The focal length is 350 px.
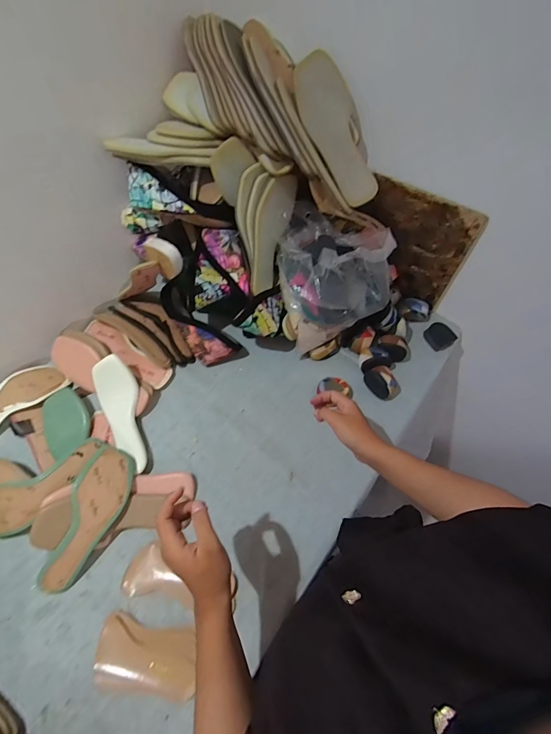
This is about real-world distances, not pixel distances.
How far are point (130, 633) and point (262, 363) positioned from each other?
50.1cm

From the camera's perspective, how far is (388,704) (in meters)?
0.200

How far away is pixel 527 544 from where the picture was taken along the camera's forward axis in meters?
0.257

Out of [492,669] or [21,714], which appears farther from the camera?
[21,714]

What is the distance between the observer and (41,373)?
28.86 inches

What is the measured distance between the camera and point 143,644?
0.508m

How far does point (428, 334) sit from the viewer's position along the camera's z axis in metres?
0.776

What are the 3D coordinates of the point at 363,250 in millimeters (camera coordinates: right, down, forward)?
(160, -212, 638)

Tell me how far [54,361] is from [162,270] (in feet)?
0.993

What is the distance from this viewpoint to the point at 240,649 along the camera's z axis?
15.14 inches

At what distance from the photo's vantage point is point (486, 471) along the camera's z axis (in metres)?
1.101

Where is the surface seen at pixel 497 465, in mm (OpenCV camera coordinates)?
(677, 300, 1072)

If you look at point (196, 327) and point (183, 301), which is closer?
point (196, 327)

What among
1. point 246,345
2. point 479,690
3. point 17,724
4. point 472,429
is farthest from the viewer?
point 472,429

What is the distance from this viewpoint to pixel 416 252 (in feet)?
2.362

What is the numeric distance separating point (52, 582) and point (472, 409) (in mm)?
1058

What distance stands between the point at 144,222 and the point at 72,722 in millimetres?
822

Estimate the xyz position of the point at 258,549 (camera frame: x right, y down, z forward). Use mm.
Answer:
(-28, 300, 576)

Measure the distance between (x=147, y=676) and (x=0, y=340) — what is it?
24.12 inches

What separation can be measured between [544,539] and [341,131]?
602 millimetres

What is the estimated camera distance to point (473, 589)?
0.239 m

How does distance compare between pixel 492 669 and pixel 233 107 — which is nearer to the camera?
pixel 492 669

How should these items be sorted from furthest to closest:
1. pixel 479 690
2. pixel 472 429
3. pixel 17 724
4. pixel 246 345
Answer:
pixel 472 429 > pixel 246 345 > pixel 17 724 > pixel 479 690
